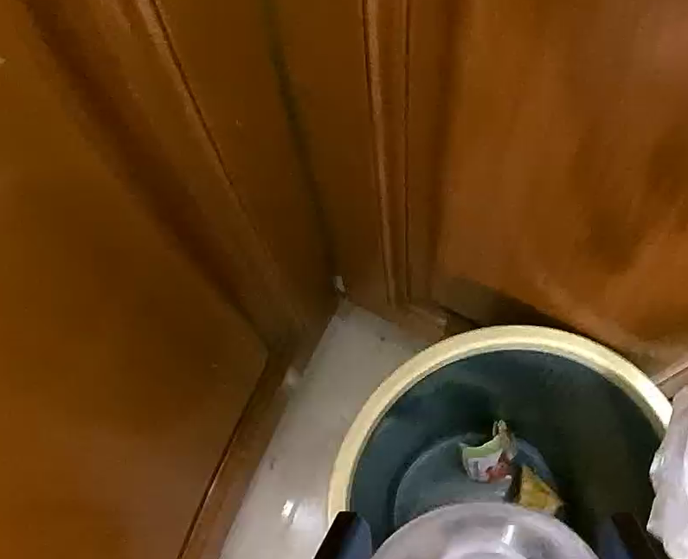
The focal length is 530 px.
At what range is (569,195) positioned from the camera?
0.795 feet

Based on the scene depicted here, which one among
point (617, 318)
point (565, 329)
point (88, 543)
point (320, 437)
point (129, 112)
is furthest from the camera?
point (320, 437)

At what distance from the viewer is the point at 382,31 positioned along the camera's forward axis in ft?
0.727

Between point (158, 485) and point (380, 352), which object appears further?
point (380, 352)

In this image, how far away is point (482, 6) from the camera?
0.595ft

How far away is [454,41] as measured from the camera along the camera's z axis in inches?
8.13

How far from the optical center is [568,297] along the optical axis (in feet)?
1.042

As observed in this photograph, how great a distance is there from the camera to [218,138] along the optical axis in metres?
0.267

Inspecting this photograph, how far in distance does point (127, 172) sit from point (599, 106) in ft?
0.639

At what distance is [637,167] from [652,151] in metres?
0.013

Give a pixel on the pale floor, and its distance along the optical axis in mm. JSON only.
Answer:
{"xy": [273, 490], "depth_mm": 486}

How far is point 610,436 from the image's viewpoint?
35.1 cm

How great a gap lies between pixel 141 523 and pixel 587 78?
0.362m

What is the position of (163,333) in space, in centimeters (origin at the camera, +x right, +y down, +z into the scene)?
(-10.5, 2.6, 29.6)

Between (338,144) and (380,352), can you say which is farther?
(380,352)

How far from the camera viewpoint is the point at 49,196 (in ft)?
0.592

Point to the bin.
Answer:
(343, 464)

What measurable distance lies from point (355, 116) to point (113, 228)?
140 millimetres

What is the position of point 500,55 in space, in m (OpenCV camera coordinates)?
(0.057, -0.093, 0.198)

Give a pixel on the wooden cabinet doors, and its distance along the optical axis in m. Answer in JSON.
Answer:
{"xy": [48, 239], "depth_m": 0.188}
